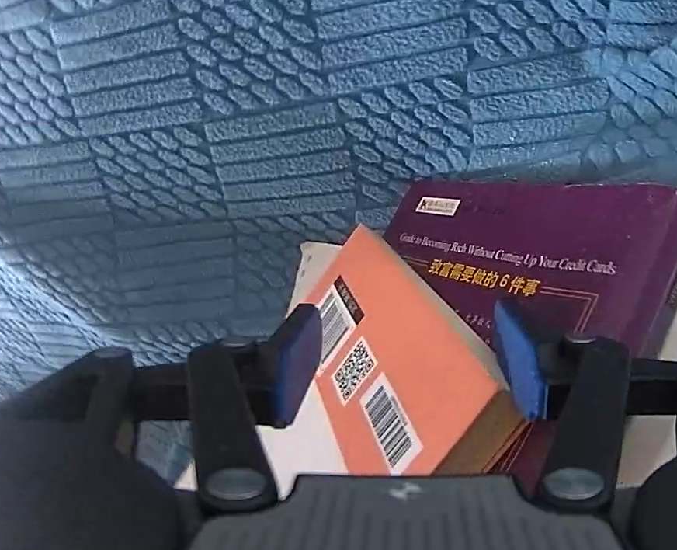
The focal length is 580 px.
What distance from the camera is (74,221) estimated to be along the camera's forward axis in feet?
0.94

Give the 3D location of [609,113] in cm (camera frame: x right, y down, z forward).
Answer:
(10.7, -6.2, 20.2)

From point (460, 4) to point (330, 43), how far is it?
0.174 ft

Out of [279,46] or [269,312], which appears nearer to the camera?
[279,46]

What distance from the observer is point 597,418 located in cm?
7.1

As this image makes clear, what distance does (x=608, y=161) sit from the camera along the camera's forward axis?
19.6 centimetres

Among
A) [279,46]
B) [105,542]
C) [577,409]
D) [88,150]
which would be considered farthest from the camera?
[88,150]

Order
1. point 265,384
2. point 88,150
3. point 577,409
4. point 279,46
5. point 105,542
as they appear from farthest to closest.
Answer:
point 88,150
point 279,46
point 265,384
point 577,409
point 105,542

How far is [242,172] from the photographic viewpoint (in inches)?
10.10

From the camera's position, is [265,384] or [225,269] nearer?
[265,384]

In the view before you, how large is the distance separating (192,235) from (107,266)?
59mm

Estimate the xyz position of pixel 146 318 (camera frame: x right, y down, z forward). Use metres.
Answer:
(-0.111, 0.027, 0.319)

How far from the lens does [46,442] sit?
6.7 cm

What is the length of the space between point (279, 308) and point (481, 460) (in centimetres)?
19.0

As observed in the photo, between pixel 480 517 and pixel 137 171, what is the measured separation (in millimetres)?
248

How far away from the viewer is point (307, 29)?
0.21 m

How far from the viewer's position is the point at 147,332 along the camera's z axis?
32.4 centimetres

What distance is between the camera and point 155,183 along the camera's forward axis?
26.8cm

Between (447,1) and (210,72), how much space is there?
102 mm

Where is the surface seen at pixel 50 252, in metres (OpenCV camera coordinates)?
(-0.165, -0.008, 0.300)

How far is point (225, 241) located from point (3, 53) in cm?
14.9

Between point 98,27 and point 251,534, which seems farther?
point 98,27

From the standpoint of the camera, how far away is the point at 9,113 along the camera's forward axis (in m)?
0.25
